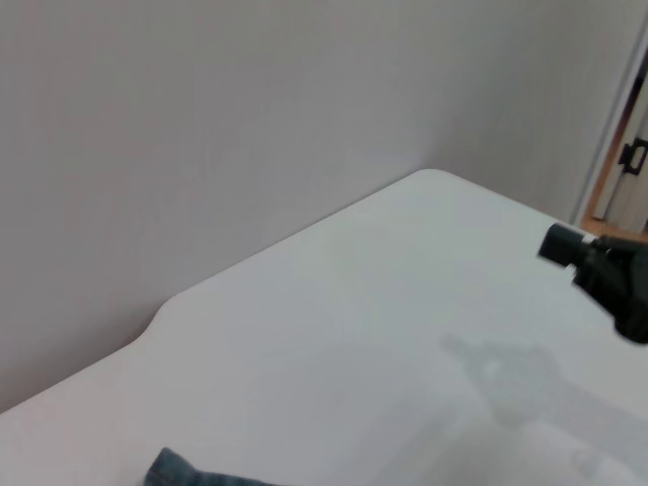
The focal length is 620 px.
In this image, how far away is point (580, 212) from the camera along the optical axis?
137.8cm

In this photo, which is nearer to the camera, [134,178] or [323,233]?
[134,178]

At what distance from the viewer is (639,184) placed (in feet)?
6.410

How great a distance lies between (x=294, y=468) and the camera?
39.2 cm

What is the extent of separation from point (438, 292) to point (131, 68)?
0.319m

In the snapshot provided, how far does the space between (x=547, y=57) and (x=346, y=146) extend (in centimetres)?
42.5

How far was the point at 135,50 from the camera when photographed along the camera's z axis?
1.266 feet

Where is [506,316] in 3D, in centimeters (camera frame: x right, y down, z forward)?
(16.3, 6.0, 53.3)

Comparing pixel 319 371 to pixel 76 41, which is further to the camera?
pixel 319 371

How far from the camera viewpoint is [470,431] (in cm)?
42.5

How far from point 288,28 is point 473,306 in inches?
10.97

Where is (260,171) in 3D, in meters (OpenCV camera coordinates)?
(-0.049, -0.064, 0.529)

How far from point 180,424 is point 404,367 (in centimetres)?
17.1

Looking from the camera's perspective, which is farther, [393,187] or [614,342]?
[393,187]

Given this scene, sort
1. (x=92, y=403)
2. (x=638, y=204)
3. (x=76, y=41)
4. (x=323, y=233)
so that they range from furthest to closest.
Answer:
(x=638, y=204), (x=323, y=233), (x=92, y=403), (x=76, y=41)

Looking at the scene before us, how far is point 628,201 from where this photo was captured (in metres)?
1.979

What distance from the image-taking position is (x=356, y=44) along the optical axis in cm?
54.4

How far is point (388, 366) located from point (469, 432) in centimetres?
7.8

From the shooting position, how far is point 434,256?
60.3 cm

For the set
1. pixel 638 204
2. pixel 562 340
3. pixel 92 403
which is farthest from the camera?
pixel 638 204

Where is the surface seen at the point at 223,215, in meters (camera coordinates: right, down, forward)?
(-0.079, -0.026, 0.520)

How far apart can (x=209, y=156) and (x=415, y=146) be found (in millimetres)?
309

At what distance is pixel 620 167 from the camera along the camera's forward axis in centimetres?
200.5
